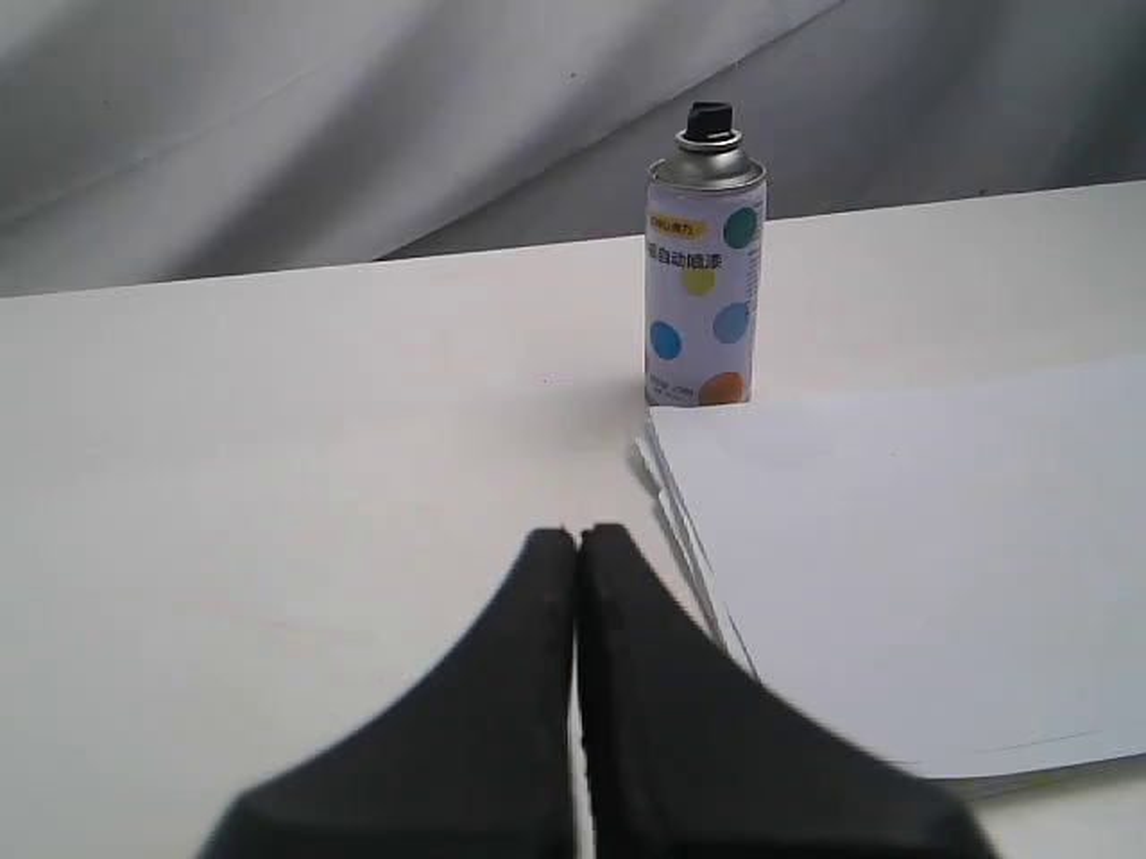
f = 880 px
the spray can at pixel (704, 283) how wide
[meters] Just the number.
0.057
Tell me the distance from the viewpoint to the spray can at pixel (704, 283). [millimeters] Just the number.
435
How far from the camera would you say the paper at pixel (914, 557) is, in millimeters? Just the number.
373
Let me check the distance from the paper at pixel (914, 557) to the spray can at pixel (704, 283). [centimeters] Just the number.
15.8
